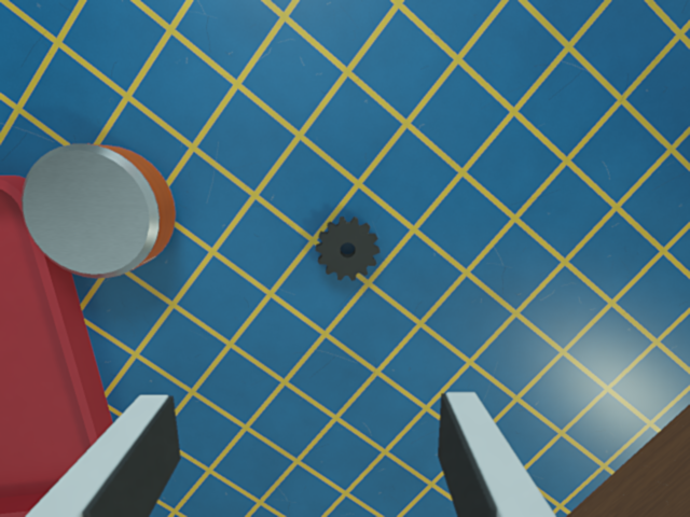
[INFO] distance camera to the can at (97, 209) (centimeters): 24.7
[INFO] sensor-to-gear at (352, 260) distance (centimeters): 28.1
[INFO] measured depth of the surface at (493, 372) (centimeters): 31.6
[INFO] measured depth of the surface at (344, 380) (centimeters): 31.5
